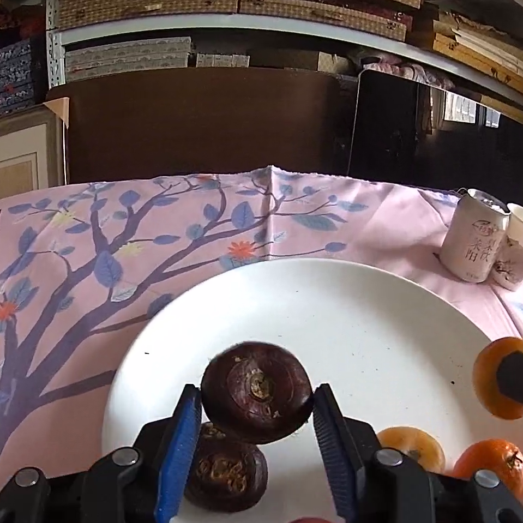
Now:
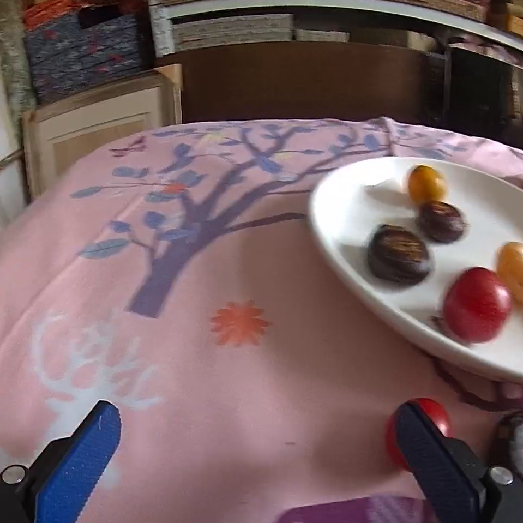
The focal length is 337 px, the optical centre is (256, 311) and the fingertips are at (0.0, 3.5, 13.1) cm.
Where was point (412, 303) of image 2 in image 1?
out of view
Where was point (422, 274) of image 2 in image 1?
[246, 501]
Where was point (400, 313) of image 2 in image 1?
out of view
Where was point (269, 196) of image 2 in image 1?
[92, 337]
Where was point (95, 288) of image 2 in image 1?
out of view
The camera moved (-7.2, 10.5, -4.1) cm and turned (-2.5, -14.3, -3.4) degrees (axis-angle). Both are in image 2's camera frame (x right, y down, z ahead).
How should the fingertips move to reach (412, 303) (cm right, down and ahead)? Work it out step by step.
Match in image 1: out of view, so can't triangulate
Estimated depth ≈ 18.0 cm
Right of the camera ≈ 9.0 cm
Down from the camera ≈ -0.5 cm
Offset = (right, down, depth) - fingertips = (9.0, -0.5, 18.0) - (0.0, 3.5, 13.1) = (9.0, -4.0, 4.9) cm
Between the fingers? no
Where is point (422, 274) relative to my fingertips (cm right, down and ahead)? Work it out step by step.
Match in image 1: (246, 501)
Lens distortion: too large to triangulate
Estimated depth ≈ 18.0 cm
Right of the camera ≈ 9.8 cm
Down from the camera ≈ -2.2 cm
Offset = (right, down, depth) - fingertips = (9.8, -2.2, 18.0) - (0.0, 3.5, 13.1) = (9.8, -5.7, 4.9) cm
Between the fingers? no
